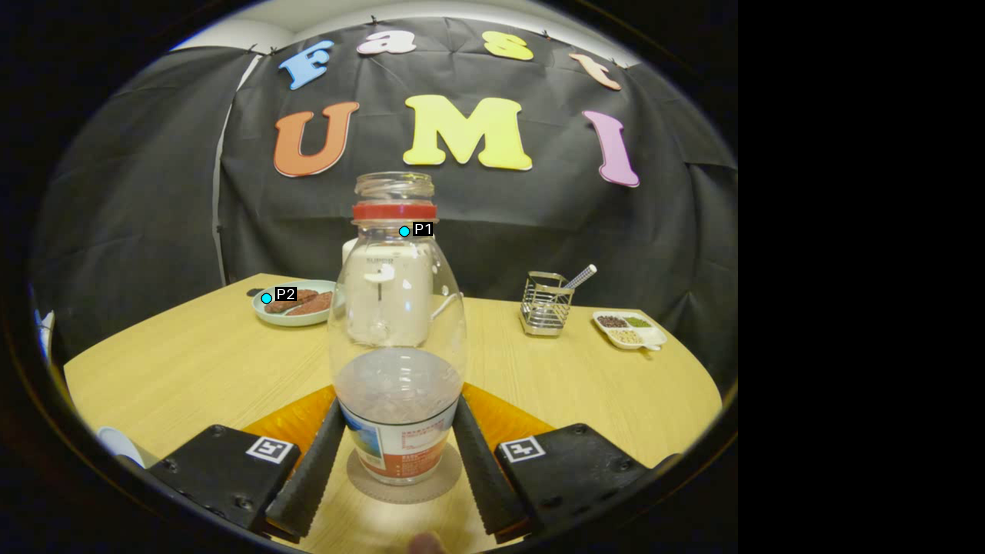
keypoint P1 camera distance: 3.6 in.
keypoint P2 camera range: 21.0 in.
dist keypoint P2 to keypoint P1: 20.1 in.
